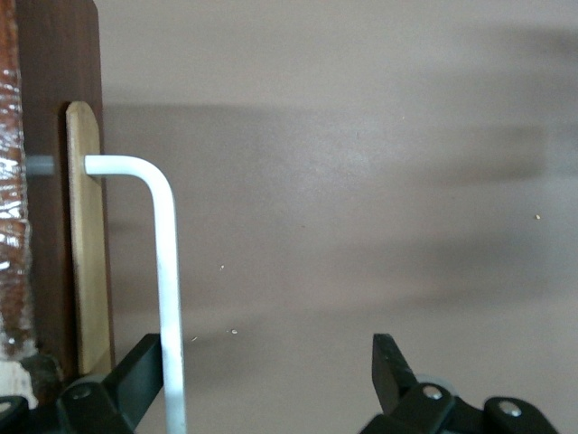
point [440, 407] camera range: 98 mm
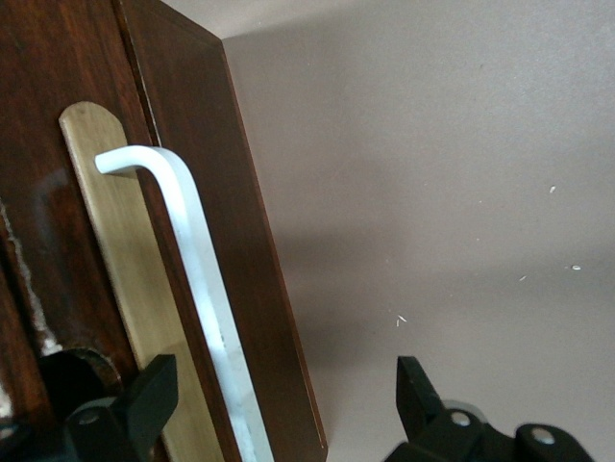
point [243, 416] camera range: 144 mm
